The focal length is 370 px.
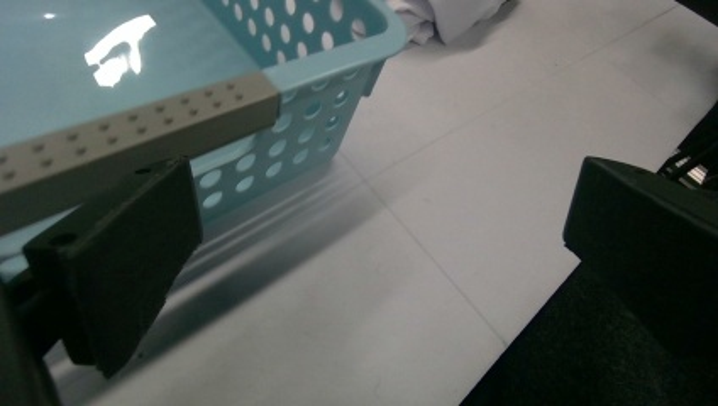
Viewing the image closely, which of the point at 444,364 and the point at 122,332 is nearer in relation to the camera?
the point at 122,332

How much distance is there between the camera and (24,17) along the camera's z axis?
0.639ft

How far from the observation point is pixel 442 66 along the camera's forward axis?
27.5 centimetres

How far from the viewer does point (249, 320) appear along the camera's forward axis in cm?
14.9

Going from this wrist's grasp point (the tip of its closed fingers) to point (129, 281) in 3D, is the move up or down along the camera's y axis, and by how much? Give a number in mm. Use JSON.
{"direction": "down", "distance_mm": 18}

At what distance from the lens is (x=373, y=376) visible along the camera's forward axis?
15.0 cm

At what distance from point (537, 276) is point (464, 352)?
0.212 ft

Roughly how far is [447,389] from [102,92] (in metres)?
0.217

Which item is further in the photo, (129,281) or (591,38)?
(591,38)

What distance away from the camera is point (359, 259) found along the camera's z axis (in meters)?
0.176

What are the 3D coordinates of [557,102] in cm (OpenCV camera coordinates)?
(15.8, -8.0, 29.0)

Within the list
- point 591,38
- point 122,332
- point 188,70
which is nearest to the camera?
point 122,332

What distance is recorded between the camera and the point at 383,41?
0.130 m

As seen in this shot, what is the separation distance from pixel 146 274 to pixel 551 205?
226 millimetres

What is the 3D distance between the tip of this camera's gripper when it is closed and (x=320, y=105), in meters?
0.054

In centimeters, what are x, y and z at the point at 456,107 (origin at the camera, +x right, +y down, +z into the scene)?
(6.7, -6.6, 25.3)

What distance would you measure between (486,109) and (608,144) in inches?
4.09

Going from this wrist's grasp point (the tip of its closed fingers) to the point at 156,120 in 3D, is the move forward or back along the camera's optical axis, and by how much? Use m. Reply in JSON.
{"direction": "back", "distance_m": 0.020}

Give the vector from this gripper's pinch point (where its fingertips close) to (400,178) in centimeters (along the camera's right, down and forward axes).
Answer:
(1.9, -0.9, 10.0)

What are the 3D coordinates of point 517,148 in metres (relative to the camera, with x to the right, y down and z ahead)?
(0.107, -0.037, 0.248)

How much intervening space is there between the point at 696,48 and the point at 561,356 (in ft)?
1.411

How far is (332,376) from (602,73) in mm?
354

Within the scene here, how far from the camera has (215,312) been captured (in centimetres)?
14.7

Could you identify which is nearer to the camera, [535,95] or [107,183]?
[107,183]

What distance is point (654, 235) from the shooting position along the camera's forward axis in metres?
0.067

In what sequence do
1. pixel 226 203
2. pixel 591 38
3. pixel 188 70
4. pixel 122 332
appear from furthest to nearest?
pixel 591 38
pixel 188 70
pixel 226 203
pixel 122 332

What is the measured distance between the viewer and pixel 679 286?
62 mm
